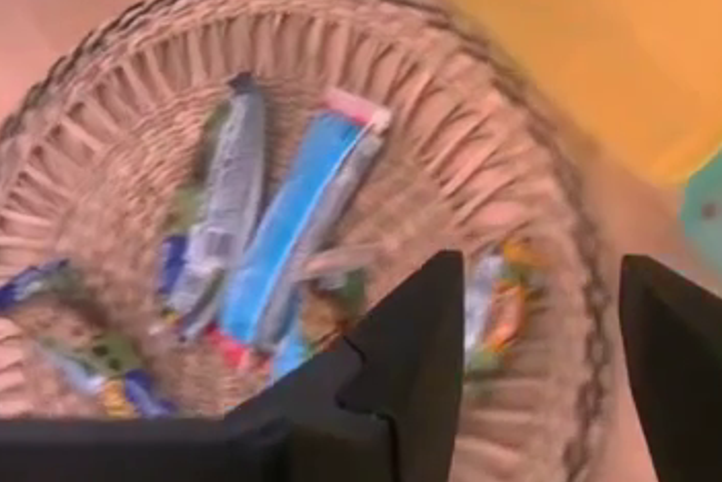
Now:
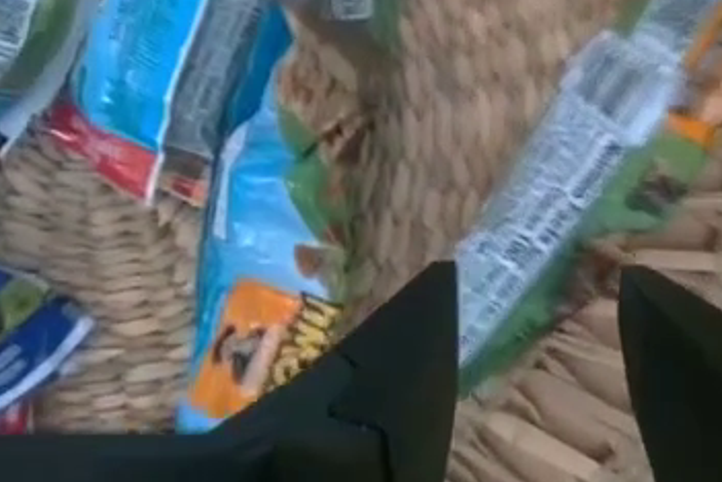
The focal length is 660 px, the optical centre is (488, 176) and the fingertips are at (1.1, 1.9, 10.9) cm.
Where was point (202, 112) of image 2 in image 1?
[270, 328]
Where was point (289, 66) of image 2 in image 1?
[304, 310]
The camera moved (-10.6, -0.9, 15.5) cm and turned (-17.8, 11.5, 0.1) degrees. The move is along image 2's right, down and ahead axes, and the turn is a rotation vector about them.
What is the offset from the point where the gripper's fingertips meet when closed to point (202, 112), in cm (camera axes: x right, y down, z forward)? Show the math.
In image 1: (270, 328)
Lens distortion: small
With the camera's turn undone = (270, 328) rotated by (17.8, -11.5, -0.1) degrees = (117, 124)
Shift in x = 117 - 202 = -85 px
Pixels from centre = 117 - 488 = -371 px
Depth = (focal length * move right - pixels from centre * move ahead) / shift = (660 * (-10.6) - (-371) * 15.5) / (-85) = (-6996 - (-5750.5)) / (-85) = -1245.5 / (-85) = 14.7 cm
Right of the camera = (x - centre x) * depth / focal length = (202 - 488) * 14.7 / 660 = -6.4 cm
Down from the camera = (y - centre y) * depth / focal length = (112 - 176) * 14.7 / 660 = -1.4 cm
Offset = (right, down, depth) - fingertips = (-6.4, -1.4, 14.7) - (1.1, 1.9, 10.9) = (-7.5, -3.3, 3.8) cm
Between the fingers? no
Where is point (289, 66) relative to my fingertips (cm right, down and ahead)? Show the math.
In image 1: (304, 310)
Lens distortion: small
With the camera's turn undone = (304, 310) rotated by (17.8, -11.5, -0.1) degrees = (154, 105)
Shift in x = 154 - 289 = -135 px
Pixels from centre = 154 - 488 = -334 px
Depth = (focal length * move right - pixels from centre * move ahead) / shift = (660 * (-10.6) - (-334) * 15.5) / (-135) = (-6996 - (-5177)) / (-135) = -1819 / (-135) = 13.5 cm
Right of the camera = (x - centre x) * depth / focal length = (289 - 488) * 13.5 / 660 = -4.1 cm
Down from the camera = (y - centre y) * depth / focal length = (66 - 176) * 13.5 / 660 = -2.2 cm
Offset = (right, down, depth) - fingertips = (-4.1, -2.2, 13.5) - (1.1, 1.9, 10.9) = (-5.2, -4.1, 2.6) cm
Between the fingers? no
